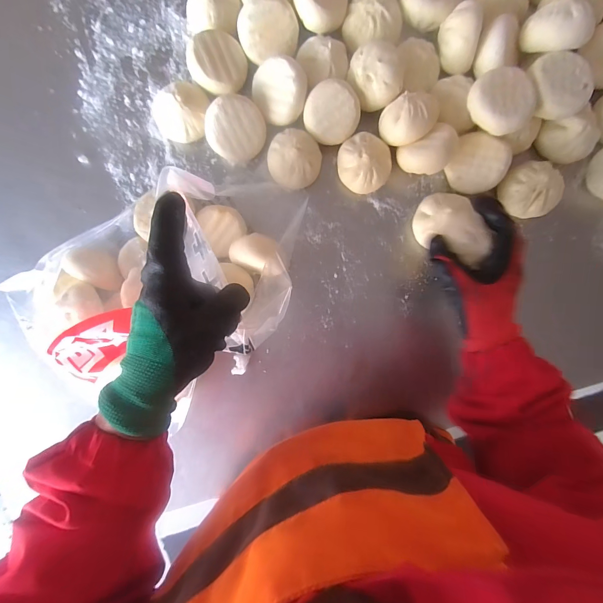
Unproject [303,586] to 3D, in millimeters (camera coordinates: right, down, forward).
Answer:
(1, 143, 171)

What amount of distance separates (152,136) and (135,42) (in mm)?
131

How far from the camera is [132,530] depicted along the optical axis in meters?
0.261

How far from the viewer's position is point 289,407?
0.511m

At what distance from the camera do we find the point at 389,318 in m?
0.493

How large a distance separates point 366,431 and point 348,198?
0.313 m

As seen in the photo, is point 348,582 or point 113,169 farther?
point 113,169

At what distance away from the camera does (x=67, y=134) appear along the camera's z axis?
0.485 metres

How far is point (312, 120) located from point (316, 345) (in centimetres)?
30.6

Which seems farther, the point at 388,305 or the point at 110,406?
the point at 388,305

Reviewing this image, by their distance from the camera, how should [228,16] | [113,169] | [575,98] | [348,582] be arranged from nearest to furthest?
[348,582]
[575,98]
[228,16]
[113,169]

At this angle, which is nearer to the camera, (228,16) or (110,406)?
(110,406)

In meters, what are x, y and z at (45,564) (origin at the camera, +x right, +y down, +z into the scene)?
(-0.170, 0.175, 0.225)

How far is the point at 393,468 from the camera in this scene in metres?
0.257

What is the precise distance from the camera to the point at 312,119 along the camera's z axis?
0.439 m

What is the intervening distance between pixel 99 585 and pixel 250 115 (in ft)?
1.599

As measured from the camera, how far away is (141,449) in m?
0.255

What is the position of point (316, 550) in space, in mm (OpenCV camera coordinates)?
(8, 137, 187)

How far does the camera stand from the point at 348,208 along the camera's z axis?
484 millimetres

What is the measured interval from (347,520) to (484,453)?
0.645 ft

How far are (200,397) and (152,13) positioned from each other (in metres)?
0.549

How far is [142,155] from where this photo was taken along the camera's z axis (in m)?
0.489

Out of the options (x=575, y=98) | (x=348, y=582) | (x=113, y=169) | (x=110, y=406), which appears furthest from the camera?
(x=113, y=169)
